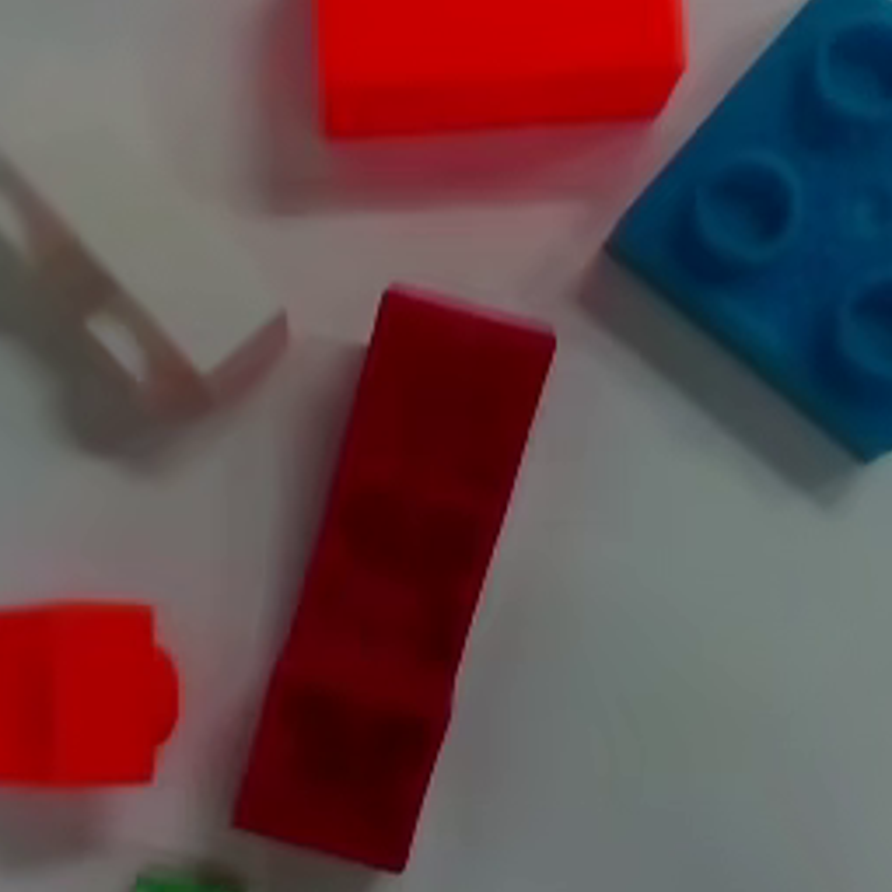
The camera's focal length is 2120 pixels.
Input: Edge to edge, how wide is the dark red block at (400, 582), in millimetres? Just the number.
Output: 15
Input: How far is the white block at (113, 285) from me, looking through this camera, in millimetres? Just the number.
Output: 182
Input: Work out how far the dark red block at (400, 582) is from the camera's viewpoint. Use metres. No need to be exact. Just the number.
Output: 0.18
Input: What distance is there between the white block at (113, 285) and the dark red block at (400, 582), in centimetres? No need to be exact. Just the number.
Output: 4
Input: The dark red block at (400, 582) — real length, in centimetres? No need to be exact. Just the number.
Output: 5
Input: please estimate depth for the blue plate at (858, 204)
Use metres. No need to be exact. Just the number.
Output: 0.19
